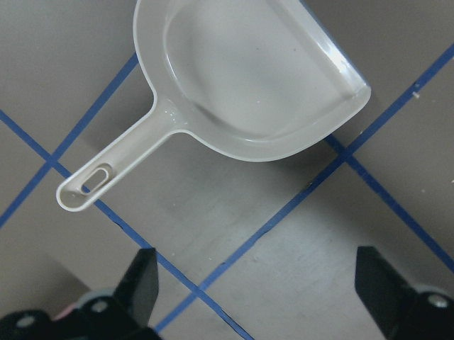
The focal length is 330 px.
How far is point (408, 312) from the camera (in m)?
0.083
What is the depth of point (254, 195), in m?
0.380
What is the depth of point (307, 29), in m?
0.337
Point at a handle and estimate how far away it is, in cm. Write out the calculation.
Position in the image: (82, 188)
Opposite edges: (62, 206), (175, 109)
Size in pixels = sqrt((175 - 62)^2 + (206 - 109)^2) = 149 px
Actual size: about 13.1 cm
Depth = focal length * actual size / size in pixels = 330 * 13.1 / 149 = 29.0 cm
